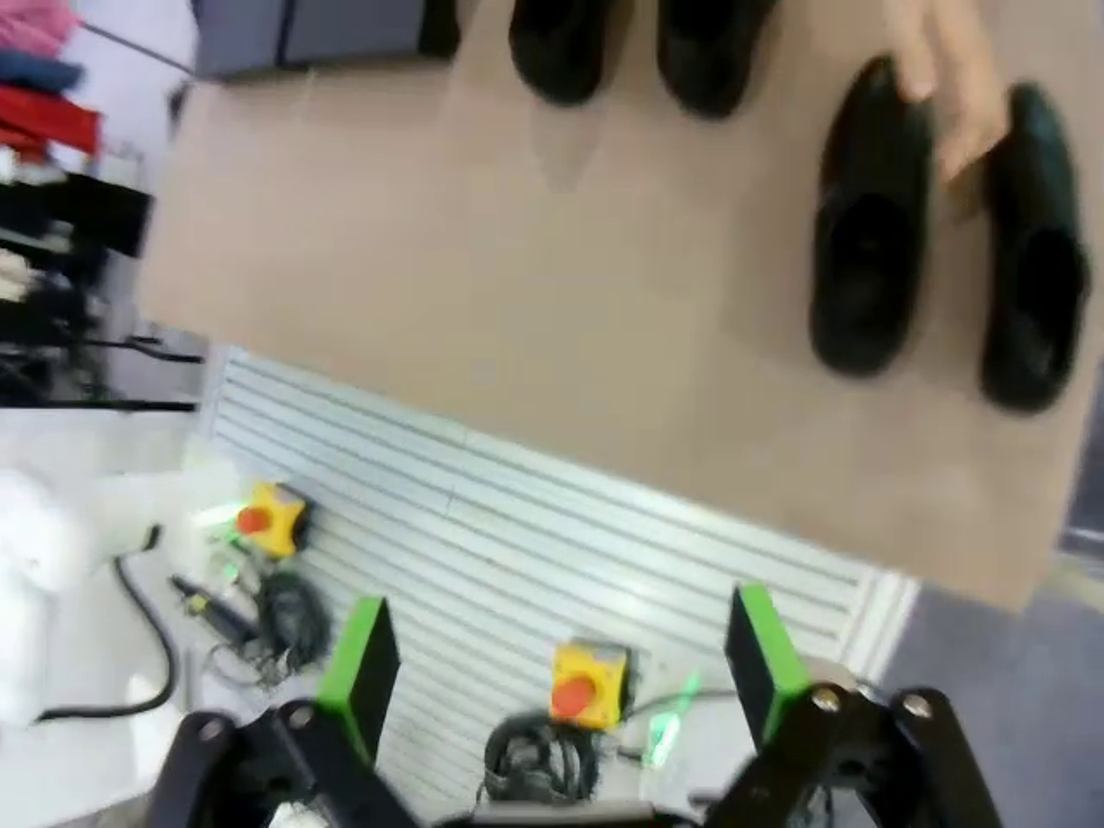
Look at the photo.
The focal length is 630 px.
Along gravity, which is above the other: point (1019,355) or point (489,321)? point (1019,355)
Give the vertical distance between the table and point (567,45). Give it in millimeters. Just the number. 78
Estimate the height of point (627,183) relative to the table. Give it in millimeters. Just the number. 0
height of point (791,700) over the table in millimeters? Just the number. 394
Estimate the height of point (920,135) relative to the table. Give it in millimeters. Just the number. 56
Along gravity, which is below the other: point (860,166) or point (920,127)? point (920,127)
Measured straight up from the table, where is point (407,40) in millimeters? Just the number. 63
